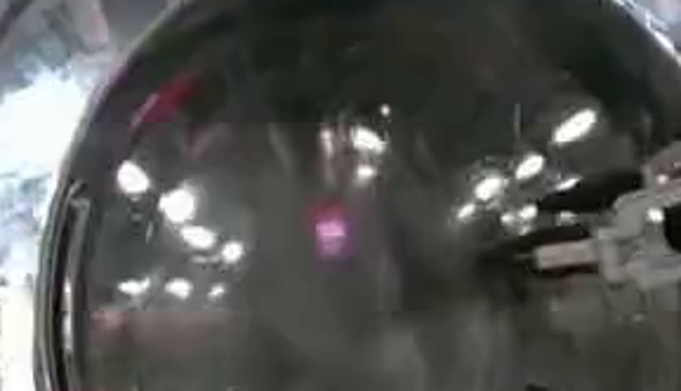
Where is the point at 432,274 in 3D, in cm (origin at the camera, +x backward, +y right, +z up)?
(-47.2, 5.6, -4.8)

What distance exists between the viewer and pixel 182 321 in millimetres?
438

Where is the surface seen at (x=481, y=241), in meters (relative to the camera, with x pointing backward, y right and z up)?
(-0.481, 0.088, -0.029)

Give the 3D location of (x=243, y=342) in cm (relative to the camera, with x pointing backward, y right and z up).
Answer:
(-44.4, -5.5, -8.4)

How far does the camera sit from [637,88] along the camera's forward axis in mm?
502

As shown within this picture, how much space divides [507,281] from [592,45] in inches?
6.34

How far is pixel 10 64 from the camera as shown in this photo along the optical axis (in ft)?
1.379

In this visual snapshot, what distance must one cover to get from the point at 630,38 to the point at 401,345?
0.242m

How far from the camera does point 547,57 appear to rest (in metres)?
0.502

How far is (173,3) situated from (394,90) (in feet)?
0.467

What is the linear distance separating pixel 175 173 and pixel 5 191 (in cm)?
9.0

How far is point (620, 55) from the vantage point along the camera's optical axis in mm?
498

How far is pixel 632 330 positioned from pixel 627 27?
0.632 feet

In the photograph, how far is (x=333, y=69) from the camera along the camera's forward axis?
18.86 inches

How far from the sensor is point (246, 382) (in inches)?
17.30

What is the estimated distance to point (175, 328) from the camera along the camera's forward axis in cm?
43.6

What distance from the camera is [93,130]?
0.421 meters

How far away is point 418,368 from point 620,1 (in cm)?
26.3
